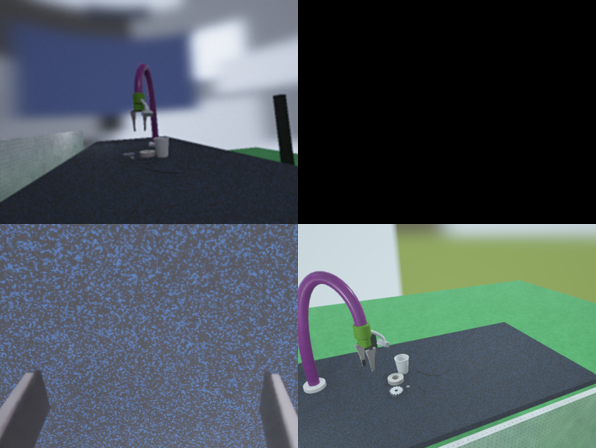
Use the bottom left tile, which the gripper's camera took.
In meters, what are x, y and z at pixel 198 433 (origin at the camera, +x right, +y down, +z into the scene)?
(0.038, 0.074, 0.288)

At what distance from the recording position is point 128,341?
237 mm

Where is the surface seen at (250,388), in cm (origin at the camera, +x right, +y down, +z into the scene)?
(7.2, 3.7, 25.6)

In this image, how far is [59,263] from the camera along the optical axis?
0.676ft

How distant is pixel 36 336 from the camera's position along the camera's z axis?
23.9cm

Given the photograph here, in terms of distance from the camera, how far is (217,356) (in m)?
0.240

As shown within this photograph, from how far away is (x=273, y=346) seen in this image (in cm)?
23.1

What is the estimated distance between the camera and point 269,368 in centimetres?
24.3

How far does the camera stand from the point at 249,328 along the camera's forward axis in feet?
0.734

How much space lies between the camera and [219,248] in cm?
19.2

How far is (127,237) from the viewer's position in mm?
193
